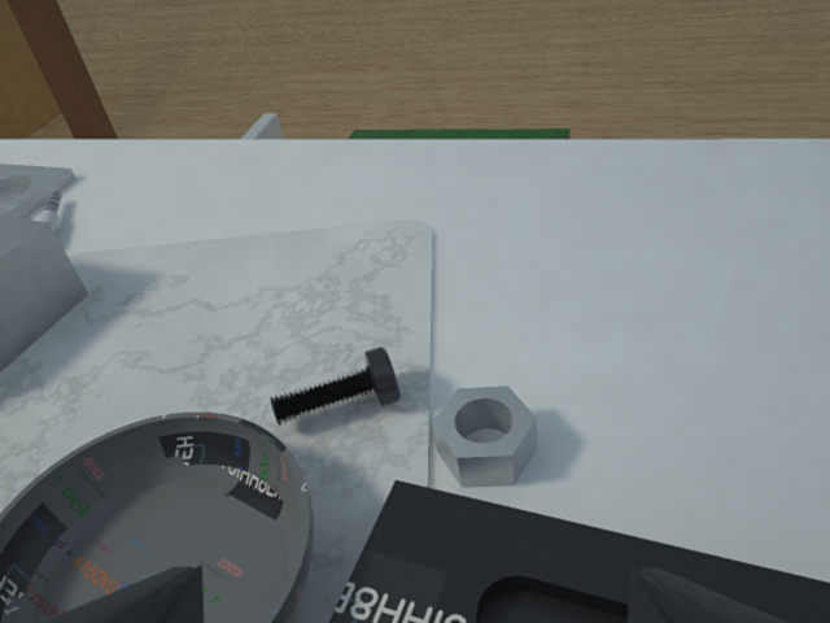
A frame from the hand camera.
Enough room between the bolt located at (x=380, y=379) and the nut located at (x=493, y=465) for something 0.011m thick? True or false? true
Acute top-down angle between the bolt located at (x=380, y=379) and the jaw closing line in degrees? around 18°
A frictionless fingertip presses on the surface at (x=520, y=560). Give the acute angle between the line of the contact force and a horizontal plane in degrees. around 90°
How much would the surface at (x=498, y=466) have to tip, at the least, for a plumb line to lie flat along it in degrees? around 0°
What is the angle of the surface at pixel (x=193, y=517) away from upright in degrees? around 90°
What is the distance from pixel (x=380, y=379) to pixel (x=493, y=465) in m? around 0.055m
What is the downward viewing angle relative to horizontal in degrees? around 39°
